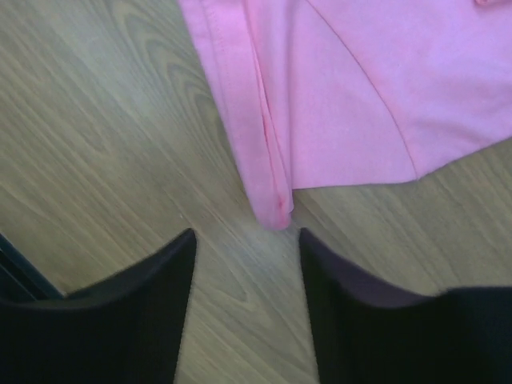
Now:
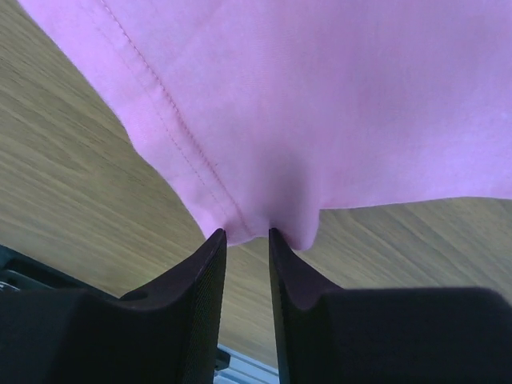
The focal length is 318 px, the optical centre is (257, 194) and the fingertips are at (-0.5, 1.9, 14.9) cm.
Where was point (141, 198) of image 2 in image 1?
[138, 178]
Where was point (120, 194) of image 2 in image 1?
[123, 174]
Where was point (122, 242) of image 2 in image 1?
[105, 224]
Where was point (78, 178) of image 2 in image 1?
[98, 158]
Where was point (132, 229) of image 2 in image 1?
[119, 210]
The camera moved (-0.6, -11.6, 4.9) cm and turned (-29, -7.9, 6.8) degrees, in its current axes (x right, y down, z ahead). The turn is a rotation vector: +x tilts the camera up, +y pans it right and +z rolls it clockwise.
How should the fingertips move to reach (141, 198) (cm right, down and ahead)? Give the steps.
Same point in image 1: (138, 178)
Lens distortion: small
Without the rotation = (138, 178) rotated by (29, 7.9, -6.8) degrees = (161, 16)
Shift in y = 16 − 198 = -182 px
Pixels from centre = 16 − 194 = -178 px
Depth = (focal length × move down − pixels from centre × move ahead) / shift = (318 × (-11.6) − (-178) × 4.9) / (-182) = (-3688.8 − (-872.2)) / (-182) = -2816.6 / (-182) = 15.5 cm
Right of the camera = (x − centre x) × depth / focal length = (141 − 257) × 15.5 / 318 = -5.7 cm
Down from the camera = (y − centre y) × depth / focal length = (198 − 194) × 15.5 / 318 = 0.2 cm
From the fingertips = (right, down, depth) − fingertips = (-5.7, 0.2, 15.5) − (-0.5, 1.9, 14.9) = (-5.2, -1.7, 0.6) cm
If I closed now, would that point be between the fingertips? no
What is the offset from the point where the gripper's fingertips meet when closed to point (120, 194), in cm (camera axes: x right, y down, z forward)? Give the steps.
Same point in image 1: (123, 174)
Lens distortion: small
Without the rotation = (123, 174) rotated by (29, 7.9, -6.8) degrees = (144, 14)
Shift in y = 14 − 194 = -180 px
Pixels from centre = 14 − 194 = -180 px
Depth = (focal length × move down − pixels from centre × move ahead) / shift = (318 × (-11.6) − (-180) × 4.9) / (-180) = (-3688.8 − (-882)) / (-180) = -2806.8 / (-180) = 15.6 cm
Right of the camera = (x − centre x) × depth / focal length = (120 − 257) × 15.6 / 318 = -6.7 cm
Down from the camera = (y − centre y) × depth / focal length = (194 − 194) × 15.6 / 318 = 0.0 cm
From the fingertips = (right, down, depth) − fingertips = (-6.7, 0.0, 15.6) − (-0.5, 1.9, 14.9) = (-6.2, -1.9, 0.7) cm
If I closed now, would that point be between the fingertips? no
